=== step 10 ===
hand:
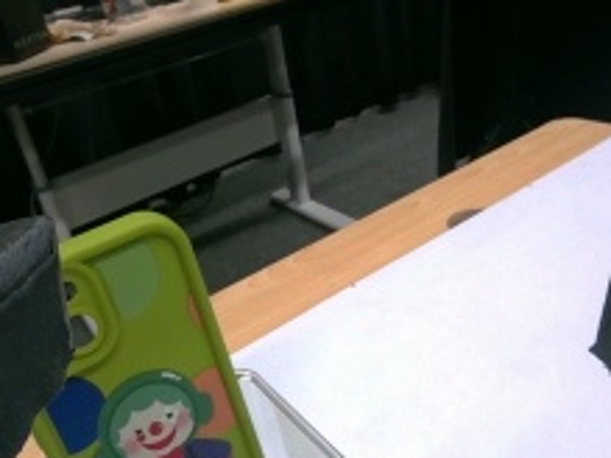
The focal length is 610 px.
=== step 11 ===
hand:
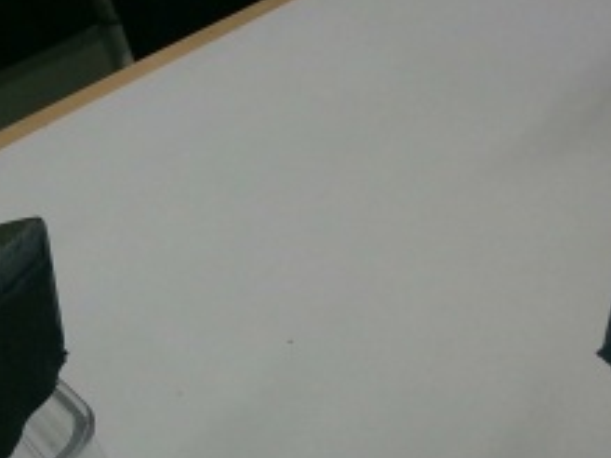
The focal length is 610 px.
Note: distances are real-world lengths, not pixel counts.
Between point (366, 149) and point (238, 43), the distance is 0.241 metres.
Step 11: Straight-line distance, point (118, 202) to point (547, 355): 0.232 metres.
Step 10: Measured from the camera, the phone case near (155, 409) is 0.224 metres away.
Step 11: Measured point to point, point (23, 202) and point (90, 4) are 1.681 metres apart.
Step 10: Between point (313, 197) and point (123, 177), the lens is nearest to point (123, 177).
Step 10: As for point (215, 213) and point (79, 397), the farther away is point (215, 213).
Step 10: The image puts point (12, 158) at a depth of 1.530 metres.
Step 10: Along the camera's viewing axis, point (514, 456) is 0.283 metres out.
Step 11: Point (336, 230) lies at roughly 0.271 metres from the camera.
